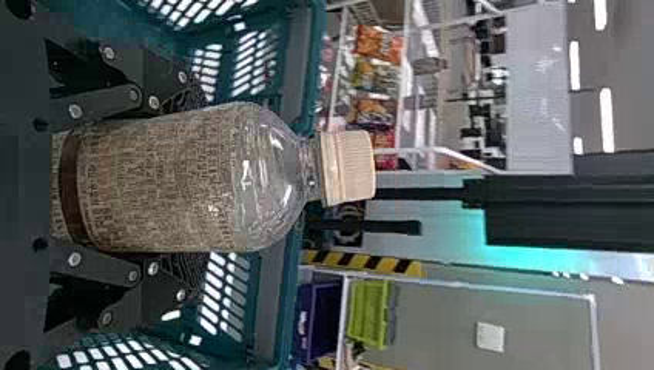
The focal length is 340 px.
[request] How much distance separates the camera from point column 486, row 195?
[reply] About 1.183 m
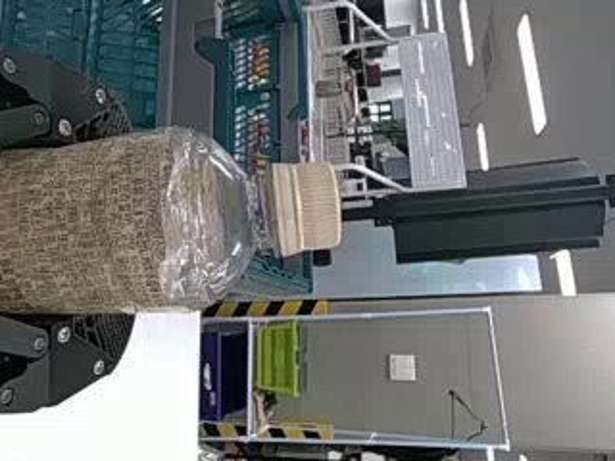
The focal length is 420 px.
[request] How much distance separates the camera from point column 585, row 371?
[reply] About 1.979 m
